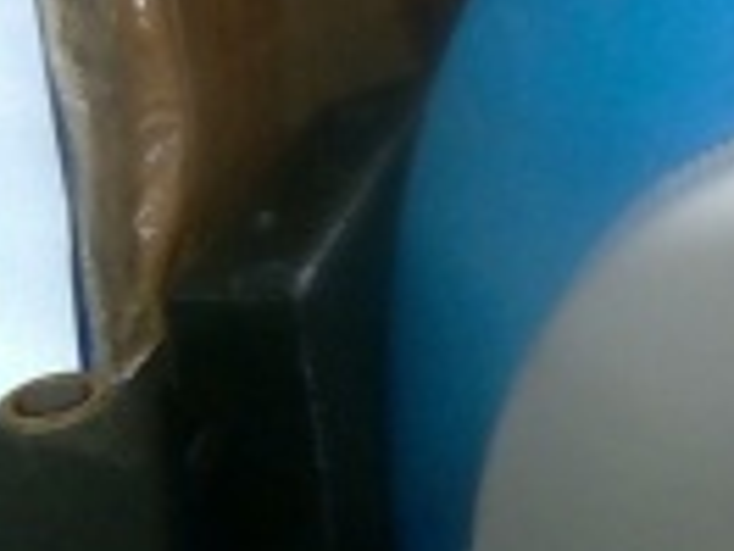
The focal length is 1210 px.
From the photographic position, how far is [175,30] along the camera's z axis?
8.6 cm

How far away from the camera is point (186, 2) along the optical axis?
0.284ft

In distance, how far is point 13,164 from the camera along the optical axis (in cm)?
27.9

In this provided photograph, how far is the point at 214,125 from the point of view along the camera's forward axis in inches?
3.08

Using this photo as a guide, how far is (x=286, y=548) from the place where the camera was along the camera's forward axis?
7.8 centimetres

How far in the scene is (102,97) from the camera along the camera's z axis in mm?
85

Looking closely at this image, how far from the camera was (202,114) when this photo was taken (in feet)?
0.25
